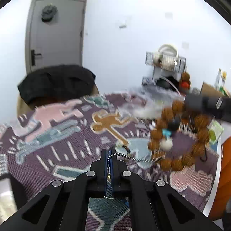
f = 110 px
the spot at (118, 168) observed depth: 8.8 cm
greater camera distance (the patterned cloth seen at (64, 134), the spot at (171, 43)): The spot at (171, 43)
direct distance the spot at (41, 150)–the spot at (110, 145): 19.2 cm
deeper object, the spot at (170, 176) vs the spot at (130, 67): The spot at (130, 67)
the spot at (66, 123) depth: 34.4 cm
